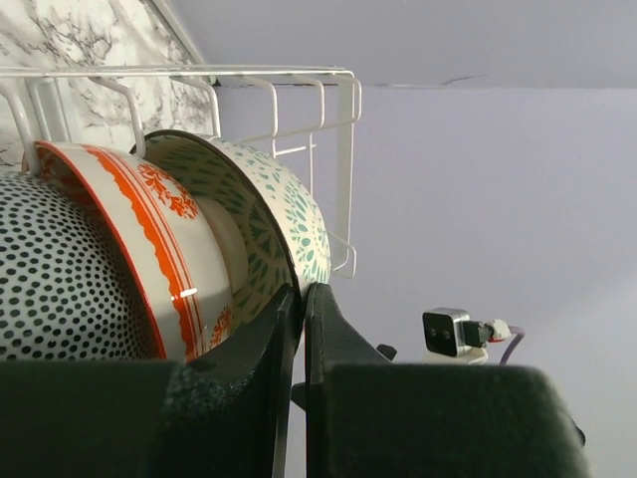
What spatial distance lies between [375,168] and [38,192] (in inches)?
24.09

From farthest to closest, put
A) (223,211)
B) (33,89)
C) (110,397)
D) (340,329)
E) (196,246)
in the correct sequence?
(33,89)
(223,211)
(196,246)
(340,329)
(110,397)

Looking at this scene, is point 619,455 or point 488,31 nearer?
point 488,31

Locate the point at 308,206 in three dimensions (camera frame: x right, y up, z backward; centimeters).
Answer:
(-0.6, 1.5, -15.6)

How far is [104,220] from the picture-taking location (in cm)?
12.3

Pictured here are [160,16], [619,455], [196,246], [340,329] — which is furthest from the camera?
[619,455]

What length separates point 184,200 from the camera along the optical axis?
13.6cm

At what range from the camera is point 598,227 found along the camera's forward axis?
2.145 ft

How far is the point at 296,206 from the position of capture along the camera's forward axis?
0.484 ft

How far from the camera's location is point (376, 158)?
68.7cm

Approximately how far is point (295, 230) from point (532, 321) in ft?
2.120

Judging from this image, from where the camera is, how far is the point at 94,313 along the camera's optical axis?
0.341ft

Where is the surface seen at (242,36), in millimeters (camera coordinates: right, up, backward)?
(-111, 289, -539)

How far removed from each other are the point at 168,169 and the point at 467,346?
31.3 cm

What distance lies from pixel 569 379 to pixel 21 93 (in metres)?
0.793

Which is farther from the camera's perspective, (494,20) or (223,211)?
(494,20)

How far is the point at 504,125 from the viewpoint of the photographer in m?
0.673

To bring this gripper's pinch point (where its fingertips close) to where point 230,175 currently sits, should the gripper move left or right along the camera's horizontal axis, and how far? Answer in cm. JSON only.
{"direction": "left", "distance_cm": 3.0}

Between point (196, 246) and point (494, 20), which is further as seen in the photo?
point (494, 20)

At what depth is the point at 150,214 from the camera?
11.8 cm

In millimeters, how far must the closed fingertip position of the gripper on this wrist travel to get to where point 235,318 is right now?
33

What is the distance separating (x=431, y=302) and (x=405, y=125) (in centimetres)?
31.0

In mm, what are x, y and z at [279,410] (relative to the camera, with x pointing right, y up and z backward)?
(-10, -37, -87)

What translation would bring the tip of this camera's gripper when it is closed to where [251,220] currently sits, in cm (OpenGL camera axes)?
(-2.2, 2.8, -1.4)

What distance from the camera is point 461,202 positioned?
673 mm

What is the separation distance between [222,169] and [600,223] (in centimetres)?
71.4

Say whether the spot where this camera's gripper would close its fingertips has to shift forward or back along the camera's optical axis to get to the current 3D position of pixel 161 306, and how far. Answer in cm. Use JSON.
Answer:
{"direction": "back", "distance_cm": 3.6}
